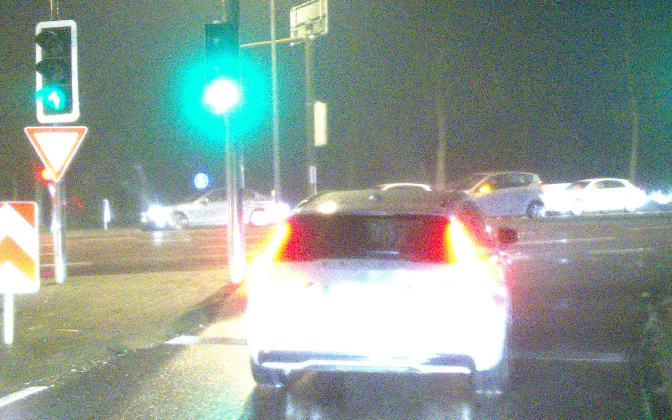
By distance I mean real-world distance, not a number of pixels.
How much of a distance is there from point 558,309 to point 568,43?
53.5m

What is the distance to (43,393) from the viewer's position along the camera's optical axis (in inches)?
342

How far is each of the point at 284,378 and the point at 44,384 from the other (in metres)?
2.74

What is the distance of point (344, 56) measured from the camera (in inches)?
2550

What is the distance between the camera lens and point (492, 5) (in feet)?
171

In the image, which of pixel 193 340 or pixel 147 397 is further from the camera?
pixel 193 340

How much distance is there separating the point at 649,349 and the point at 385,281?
4266mm

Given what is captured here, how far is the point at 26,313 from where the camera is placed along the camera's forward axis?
1281cm

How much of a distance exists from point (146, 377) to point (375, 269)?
8.45 ft

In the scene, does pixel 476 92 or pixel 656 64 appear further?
pixel 656 64

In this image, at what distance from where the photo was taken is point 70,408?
810 cm

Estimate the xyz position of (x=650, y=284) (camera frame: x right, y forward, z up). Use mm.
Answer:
(4354, 16490, -1075)

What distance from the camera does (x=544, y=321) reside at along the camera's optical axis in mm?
12867

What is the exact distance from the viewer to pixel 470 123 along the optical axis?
2116 inches

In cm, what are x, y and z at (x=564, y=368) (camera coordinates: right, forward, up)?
(188, 978, -132)

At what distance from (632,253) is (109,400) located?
1552 cm

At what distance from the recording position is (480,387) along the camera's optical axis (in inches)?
327

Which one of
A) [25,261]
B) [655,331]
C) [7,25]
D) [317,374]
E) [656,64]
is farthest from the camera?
[7,25]

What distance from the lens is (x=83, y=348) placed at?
398 inches

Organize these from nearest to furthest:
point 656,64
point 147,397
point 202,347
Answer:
point 147,397
point 202,347
point 656,64

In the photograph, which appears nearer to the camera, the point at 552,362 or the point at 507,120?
the point at 552,362

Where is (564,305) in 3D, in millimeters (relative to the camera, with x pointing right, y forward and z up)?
(2749, 14275, -1182)

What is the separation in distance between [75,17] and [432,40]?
1463 inches
